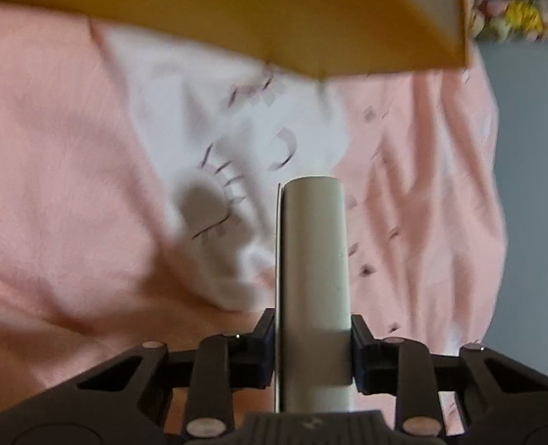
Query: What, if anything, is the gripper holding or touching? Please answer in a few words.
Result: A pale, slender, elongated object.
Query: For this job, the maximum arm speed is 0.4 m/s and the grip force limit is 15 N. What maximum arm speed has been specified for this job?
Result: The specified maximum arm speed is 0.4 m/s.
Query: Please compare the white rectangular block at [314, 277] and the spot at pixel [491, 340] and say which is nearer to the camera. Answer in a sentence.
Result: The white rectangular block at [314, 277] sits closer.
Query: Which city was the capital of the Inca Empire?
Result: The capital of the Inca Empire was Cusco.
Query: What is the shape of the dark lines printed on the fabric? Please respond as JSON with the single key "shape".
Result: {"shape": "curved lines with short strokes, resembling closed eyes with lashes"}
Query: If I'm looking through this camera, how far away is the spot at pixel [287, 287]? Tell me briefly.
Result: 131 millimetres from the camera.
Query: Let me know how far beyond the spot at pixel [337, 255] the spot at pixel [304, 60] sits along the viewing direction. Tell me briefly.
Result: About 78 millimetres.
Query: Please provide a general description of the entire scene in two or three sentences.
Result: A dark gripper holds a pale, slender object in front of softly folded pink fabric with a white section bearing dark printed markings. A yellowish-brown object extends across the top of the view. A grey surface is visible on the right, with a small multicoloured area in the upper right corner.
